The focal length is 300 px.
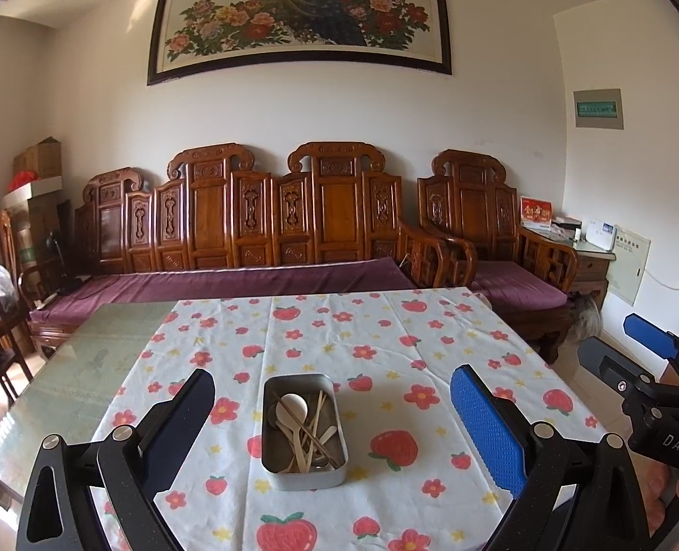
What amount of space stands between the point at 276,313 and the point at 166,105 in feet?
4.785

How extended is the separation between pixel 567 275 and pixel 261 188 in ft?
5.548

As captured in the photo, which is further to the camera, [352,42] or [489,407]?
[352,42]

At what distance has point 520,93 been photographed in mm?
1445

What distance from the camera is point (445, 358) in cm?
63.9

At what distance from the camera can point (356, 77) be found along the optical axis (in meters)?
1.376

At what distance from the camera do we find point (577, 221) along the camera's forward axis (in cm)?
157.7

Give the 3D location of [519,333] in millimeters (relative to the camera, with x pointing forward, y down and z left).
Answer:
(1142, 253, -817)

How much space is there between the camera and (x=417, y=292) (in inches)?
38.15

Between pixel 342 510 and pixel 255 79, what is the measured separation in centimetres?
179.6

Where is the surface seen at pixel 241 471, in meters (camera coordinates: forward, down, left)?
(0.363, 0.300, 0.149)

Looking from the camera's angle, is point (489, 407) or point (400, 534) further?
point (400, 534)

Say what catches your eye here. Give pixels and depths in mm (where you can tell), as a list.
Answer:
- white spoon (297,403): 468 mm
- glass-topped table (70,373)
- carved wooden sofa (262,230): 1516 mm
- rectangular metal tin (304,474): 321 mm
- strawberry-print tablecloth (382,345): 692 mm
- armchair (492,244): 1633 mm

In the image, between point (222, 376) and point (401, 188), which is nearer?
point (222, 376)

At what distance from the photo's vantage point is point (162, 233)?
1.458 metres

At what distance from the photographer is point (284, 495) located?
0.331 meters

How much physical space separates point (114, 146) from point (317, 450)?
1977mm

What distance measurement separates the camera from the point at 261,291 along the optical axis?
122.2 cm
